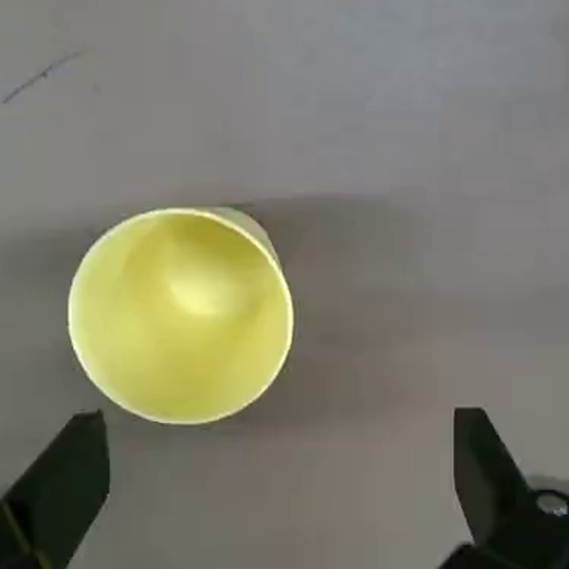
The side offset from the fingertips to the upright yellow cup near [181, 318] works out to 54 millimeters left.
Depth-wise, along the approach, the upright yellow cup near [181, 318] lies in front of the fingers by 111 millimeters.
